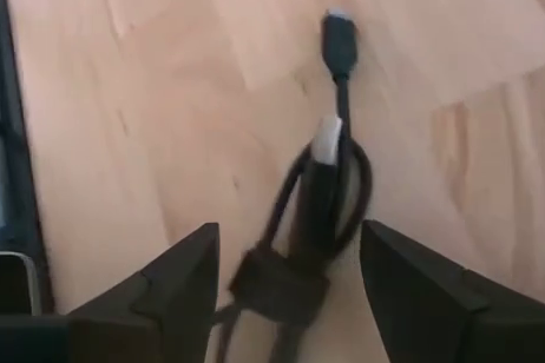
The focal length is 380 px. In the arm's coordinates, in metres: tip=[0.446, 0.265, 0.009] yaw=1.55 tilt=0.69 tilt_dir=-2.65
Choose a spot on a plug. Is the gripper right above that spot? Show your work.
Plug: at (339, 28)
Spot straight below the gripper: (303, 239)
Gap right in the picture ≈ 0.015 m
Gap up in the picture ≈ 0.068 m
Picture right, in the arm's axes = (cos(yaw), sin(yaw)) = (cos(1.55), sin(1.55)) = (0.021, 1.000)
Picture up, in the arm's axes = (-sin(yaw), cos(yaw)) = (-1.000, 0.021)
Move = gap right · picture right + gap up · picture up = 0.015 · (0.021, 1.000) + 0.068 · (-1.000, 0.021) = (-0.068, 0.016) m
New position = tip + move = (0.446, 0.265) + (-0.068, 0.016) = (0.378, 0.281) m
Distance to move = √((-0.068)² + 0.016²) = 0.070 m
Lined up (within 0.02 m)? 0.070 ≥ 0.02, so no
